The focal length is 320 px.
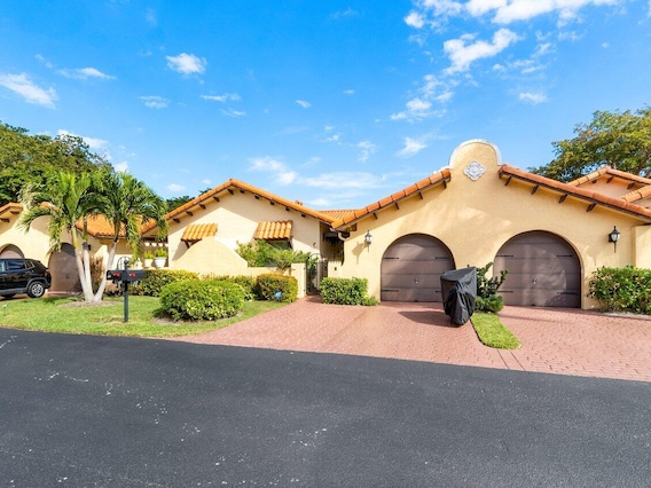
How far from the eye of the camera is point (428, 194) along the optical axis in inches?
498

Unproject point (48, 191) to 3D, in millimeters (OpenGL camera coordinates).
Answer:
(-10385, 1951, -11674)

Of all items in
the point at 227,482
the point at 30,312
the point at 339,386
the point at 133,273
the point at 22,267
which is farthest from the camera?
the point at 22,267

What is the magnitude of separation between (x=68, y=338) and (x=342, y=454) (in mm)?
7435

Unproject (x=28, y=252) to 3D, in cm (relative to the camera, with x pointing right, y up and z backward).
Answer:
(-1627, -48, -1699)

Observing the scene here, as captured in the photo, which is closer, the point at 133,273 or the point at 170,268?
the point at 133,273

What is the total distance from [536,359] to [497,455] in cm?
373

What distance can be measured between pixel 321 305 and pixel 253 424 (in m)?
8.72

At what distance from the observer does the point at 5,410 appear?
3851mm

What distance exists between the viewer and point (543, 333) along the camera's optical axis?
794 centimetres

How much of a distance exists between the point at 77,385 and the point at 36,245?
17.3 m

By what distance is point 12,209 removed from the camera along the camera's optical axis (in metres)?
16.5

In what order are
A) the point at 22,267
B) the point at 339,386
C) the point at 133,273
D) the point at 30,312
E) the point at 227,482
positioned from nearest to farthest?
the point at 227,482, the point at 339,386, the point at 133,273, the point at 30,312, the point at 22,267

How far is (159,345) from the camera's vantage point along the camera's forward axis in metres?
6.85

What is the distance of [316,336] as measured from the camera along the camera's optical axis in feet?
25.5

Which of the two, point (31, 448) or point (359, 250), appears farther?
point (359, 250)

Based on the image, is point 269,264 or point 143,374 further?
point 269,264

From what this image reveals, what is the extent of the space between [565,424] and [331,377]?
298 centimetres

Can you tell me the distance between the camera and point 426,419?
376cm

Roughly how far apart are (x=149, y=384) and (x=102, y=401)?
2.16 feet

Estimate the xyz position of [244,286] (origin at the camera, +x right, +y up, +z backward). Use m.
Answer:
(-3.59, -1.91, -14.02)

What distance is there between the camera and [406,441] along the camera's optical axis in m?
3.31

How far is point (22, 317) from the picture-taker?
9.43m
